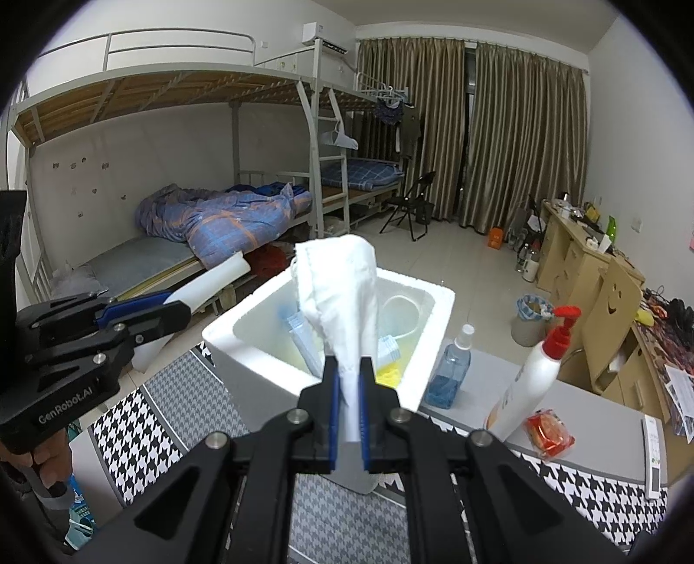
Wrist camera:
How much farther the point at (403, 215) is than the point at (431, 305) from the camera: 3.1 metres.
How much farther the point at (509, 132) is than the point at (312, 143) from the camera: 0.9 metres.
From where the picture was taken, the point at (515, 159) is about 2.6 metres away.
